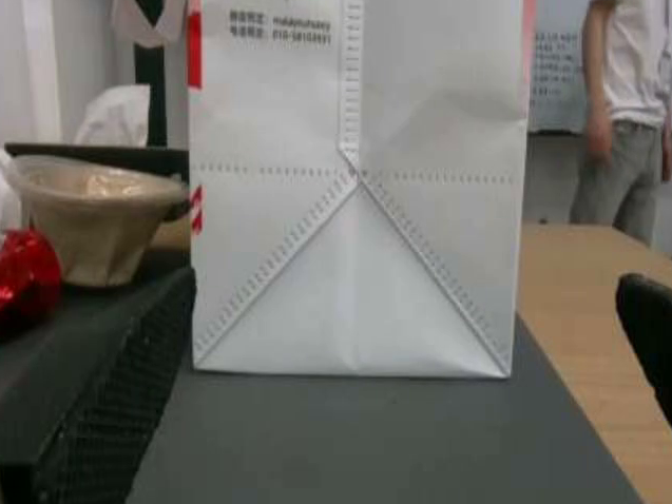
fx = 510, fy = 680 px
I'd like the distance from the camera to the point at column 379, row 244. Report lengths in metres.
0.304
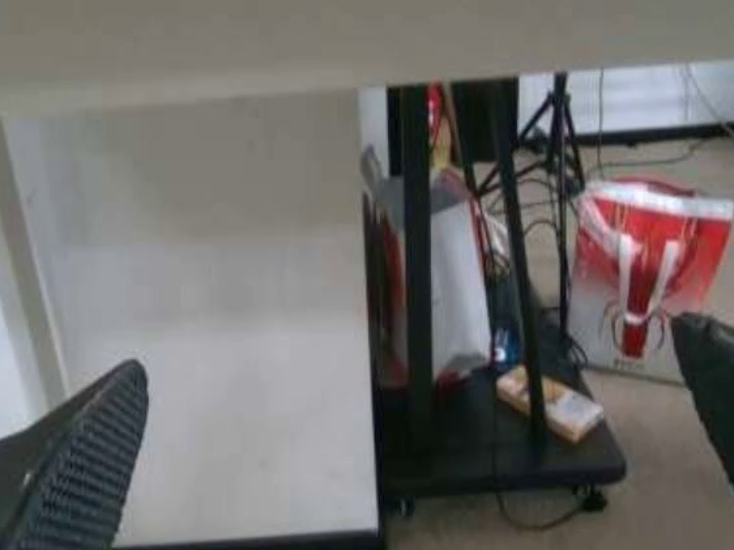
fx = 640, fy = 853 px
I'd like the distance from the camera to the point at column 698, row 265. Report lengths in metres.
1.296
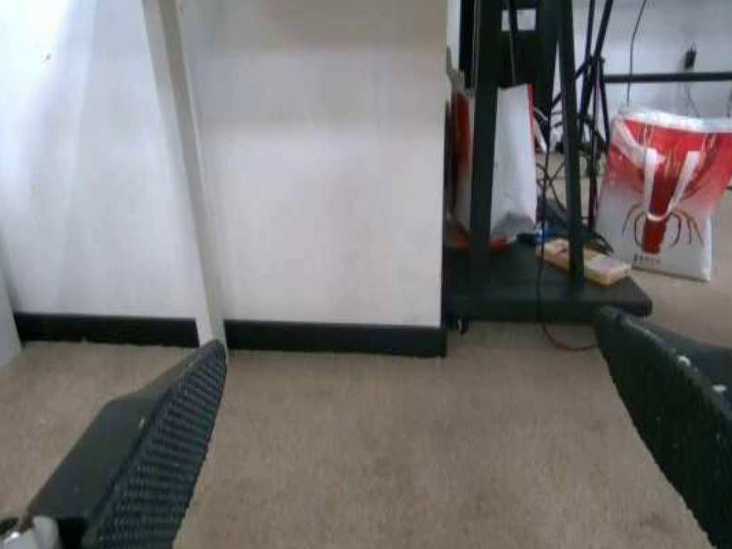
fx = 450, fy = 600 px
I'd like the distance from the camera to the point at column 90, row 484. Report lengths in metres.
0.070
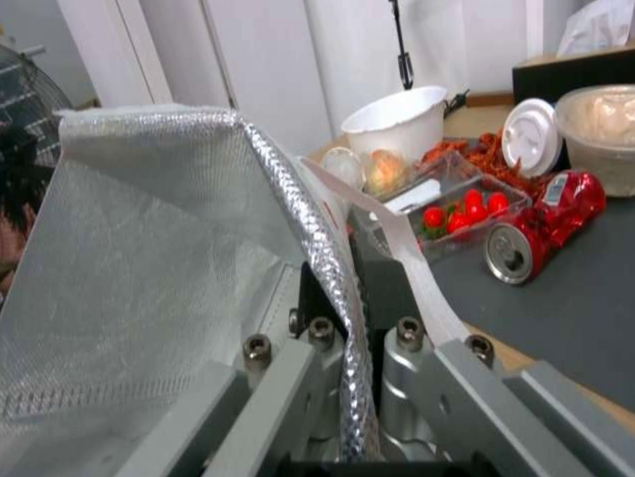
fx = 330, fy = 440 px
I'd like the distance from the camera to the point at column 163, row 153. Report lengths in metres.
0.147
